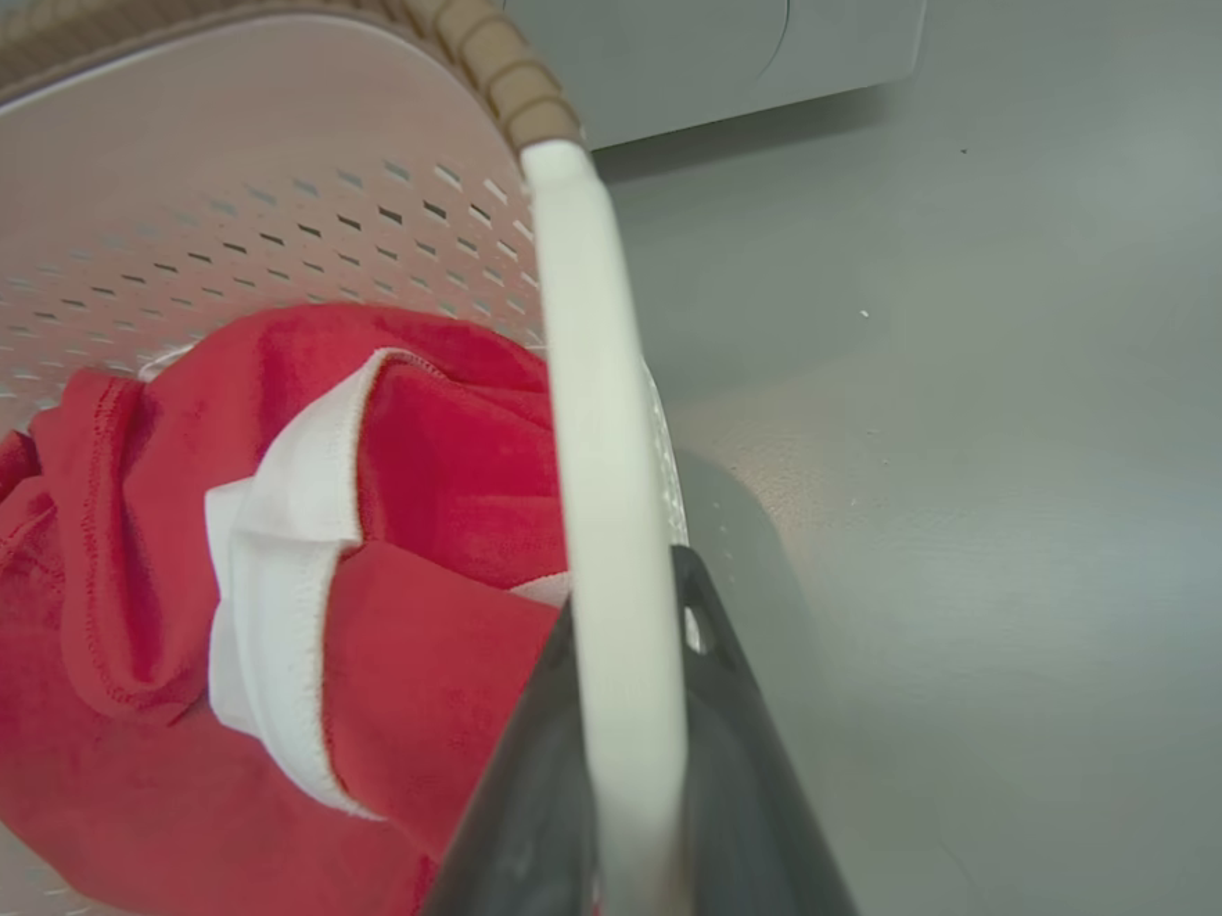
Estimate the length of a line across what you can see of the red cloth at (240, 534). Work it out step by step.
Actual span ~ 20.0 cm
Edges: (75, 887), (348, 306)
Span in the image = sqrt((348 - 75)**2 + (887 - 306)**2) = 642 px
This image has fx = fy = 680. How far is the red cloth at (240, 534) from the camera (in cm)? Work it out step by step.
Distance from the camera = focal length * actual span / span in the image = 680 * 20.0 / 642 = 21.2 cm
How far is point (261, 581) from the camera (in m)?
0.136
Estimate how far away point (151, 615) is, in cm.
19.5
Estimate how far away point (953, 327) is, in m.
0.230
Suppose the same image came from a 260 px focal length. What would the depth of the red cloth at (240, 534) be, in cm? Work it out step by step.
Distance from the camera = focal length * actual span / span in the image = 260 * 20.0 / 642 = 8.1 cm
